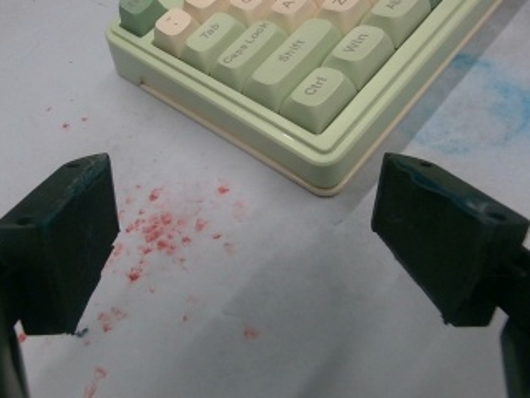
The estimated distance from the Ctrl key at (325,92) to the keyboard at (298,75) is 1.5 centimetres.
Edge to edge, the Ctrl key at (325,92) spans 2.3 centimetres.
In camera coordinates, the keyboard at (298,75) has a depth of 13.2 centimetres.
